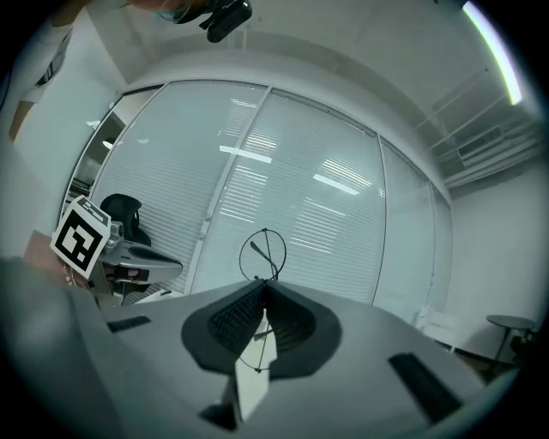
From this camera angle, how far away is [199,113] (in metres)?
0.690

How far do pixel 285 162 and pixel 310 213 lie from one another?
1.082ft

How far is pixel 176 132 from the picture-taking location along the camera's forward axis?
643 millimetres

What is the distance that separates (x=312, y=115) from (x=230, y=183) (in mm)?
856

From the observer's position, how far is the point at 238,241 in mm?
608

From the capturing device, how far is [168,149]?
2.029 feet

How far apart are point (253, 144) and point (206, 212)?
1.566 feet

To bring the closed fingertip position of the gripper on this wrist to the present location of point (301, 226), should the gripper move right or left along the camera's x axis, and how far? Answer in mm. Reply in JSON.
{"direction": "right", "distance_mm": 152}

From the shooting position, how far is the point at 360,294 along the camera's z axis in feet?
2.164

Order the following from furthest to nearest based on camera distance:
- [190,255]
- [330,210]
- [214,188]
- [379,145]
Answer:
[379,145], [330,210], [214,188], [190,255]

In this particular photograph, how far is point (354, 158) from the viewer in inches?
32.66

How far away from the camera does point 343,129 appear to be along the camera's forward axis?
0.874 m

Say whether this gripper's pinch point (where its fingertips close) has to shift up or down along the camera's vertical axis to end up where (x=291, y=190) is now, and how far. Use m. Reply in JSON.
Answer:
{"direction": "up", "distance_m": 0.206}

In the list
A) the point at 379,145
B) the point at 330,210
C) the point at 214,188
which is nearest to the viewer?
the point at 214,188

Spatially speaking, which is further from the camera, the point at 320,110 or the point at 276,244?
the point at 320,110

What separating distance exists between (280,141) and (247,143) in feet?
0.690

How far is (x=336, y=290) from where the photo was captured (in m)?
0.641

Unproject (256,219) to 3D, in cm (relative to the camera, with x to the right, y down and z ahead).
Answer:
(-8.5, 0.2, 64.1)

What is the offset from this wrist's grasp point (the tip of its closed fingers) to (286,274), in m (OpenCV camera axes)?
(0.068, 0.229, 0.511)

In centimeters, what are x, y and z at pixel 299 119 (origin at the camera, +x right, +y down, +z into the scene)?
(19.1, -73.1, 81.1)

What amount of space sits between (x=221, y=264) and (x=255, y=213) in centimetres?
30.0

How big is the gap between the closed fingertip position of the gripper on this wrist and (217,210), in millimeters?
582

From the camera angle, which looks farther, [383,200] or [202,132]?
[383,200]

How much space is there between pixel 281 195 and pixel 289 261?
346 millimetres

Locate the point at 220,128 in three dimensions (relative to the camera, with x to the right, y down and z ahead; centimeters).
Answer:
(-34.3, -57.7, 69.3)

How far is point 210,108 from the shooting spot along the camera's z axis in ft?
2.329
